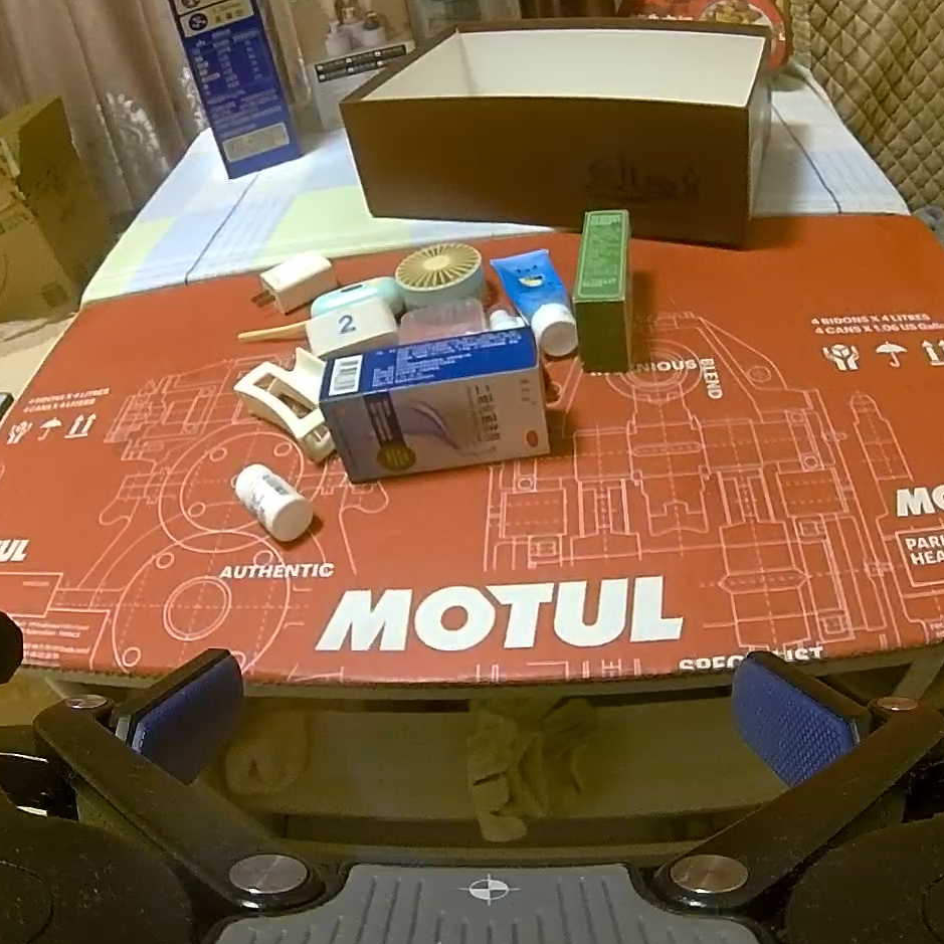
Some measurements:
the carton at (458,401) broader than 1 in
Answer in JSON.
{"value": true}
Figure out the length of the carton at (458,401). Give it in inches. Answer in JSON.
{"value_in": 4.6}
For this photo, is the carton at (458,401) or the brown box at (6,233) closer to the camera? Answer in JSON.
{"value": "carton"}
